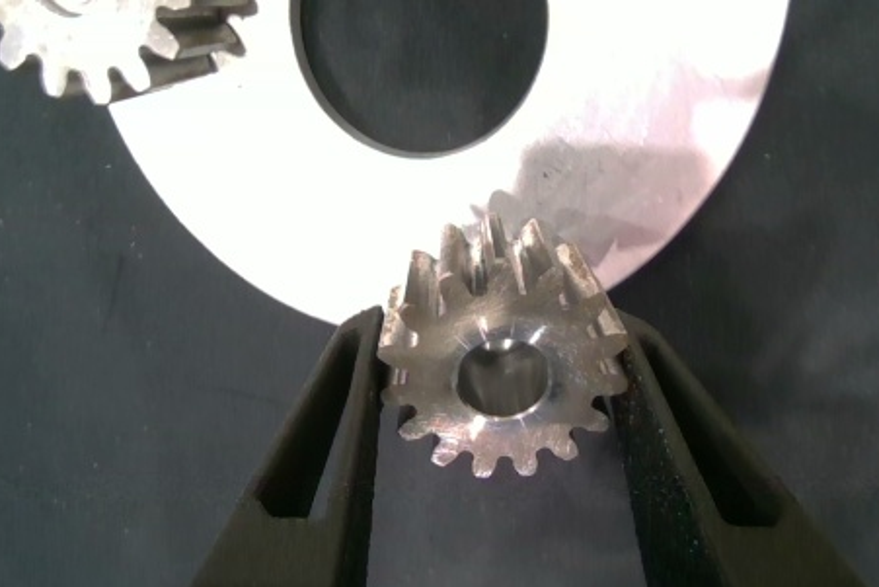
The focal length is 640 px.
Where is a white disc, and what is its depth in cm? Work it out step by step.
Pixel: (312, 207)
Edges: (137, 161), (729, 161)
Span in pixels = 729 - 137 = 592 px
Physical span ≈ 12.7 cm
Distance = focal length * physical span / span in pixels = 640 * 12.7 / 592 = 13.7 cm
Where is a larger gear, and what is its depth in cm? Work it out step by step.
Pixel: (503, 338)
Edges: (381, 342), (620, 352)
Span in pixels = sqrt((620 - 381)^2 + (352 - 342)^2) = 239 px
Physical span ≈ 4.0 cm
Distance = focal length * physical span / span in pixels = 640 * 4.0 / 239 = 10.7 cm
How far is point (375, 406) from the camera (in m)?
0.102
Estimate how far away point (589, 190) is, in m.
0.134
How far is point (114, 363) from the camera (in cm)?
17.5
